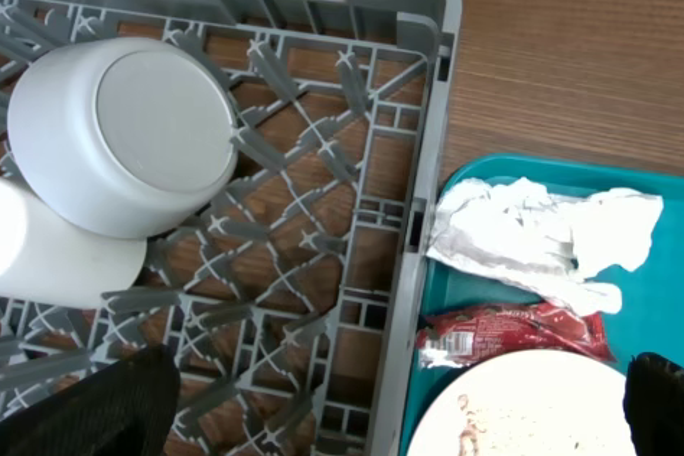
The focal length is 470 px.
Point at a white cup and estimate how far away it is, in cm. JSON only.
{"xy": [121, 116], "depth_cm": 23.7}
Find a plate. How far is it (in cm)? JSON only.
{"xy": [533, 406], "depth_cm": 31.5}
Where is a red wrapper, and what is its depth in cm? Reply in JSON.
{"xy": [475, 334], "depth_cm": 31.8}
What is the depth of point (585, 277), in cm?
31.5
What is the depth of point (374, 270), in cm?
33.3
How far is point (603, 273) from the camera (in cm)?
33.9
